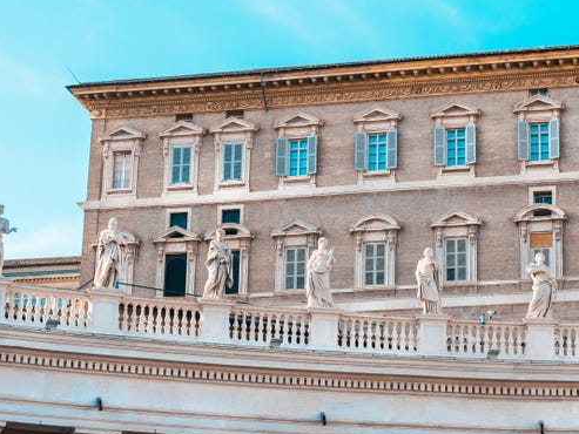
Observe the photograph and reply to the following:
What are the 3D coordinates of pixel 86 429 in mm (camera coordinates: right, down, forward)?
(-5367, 5639, 43267)

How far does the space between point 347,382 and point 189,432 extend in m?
4.55

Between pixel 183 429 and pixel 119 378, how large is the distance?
2.22 m

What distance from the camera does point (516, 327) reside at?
4686cm

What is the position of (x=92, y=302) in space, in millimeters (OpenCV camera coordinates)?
(-5382, 2332, 44832)

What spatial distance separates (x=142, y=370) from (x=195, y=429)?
84.8 inches

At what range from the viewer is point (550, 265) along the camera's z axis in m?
78.4

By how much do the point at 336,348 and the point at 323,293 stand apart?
1999mm

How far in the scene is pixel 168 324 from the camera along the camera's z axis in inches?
1788

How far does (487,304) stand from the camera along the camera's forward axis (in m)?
78.6

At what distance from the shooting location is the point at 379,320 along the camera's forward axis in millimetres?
46444

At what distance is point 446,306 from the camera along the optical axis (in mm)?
79143

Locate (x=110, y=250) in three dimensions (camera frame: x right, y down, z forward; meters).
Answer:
(-5.06, 0.96, 46.65)

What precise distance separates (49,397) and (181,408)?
3.52m

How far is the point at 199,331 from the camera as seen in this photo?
45886 mm

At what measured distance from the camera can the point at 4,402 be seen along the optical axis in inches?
1687

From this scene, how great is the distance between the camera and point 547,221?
79.2m

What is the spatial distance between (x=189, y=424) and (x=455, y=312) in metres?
36.6
